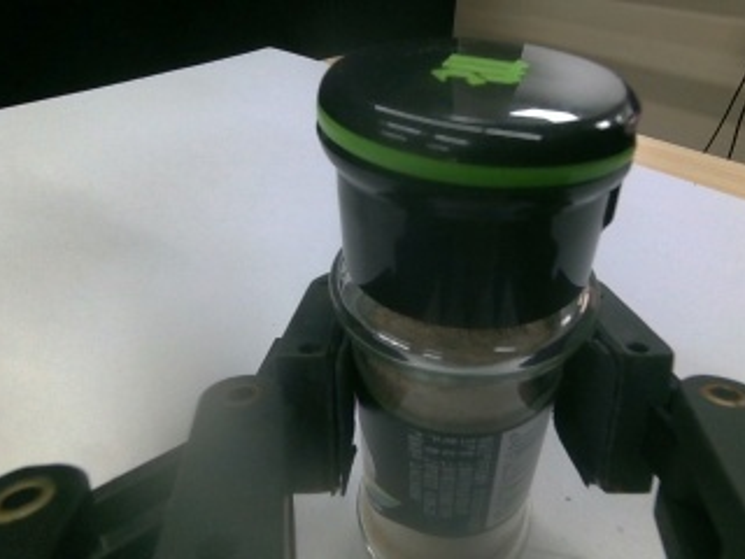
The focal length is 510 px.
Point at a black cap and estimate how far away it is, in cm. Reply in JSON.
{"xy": [476, 131], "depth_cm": 4.6}
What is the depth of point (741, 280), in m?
0.21
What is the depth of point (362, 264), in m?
0.06
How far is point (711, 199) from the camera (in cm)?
26.2
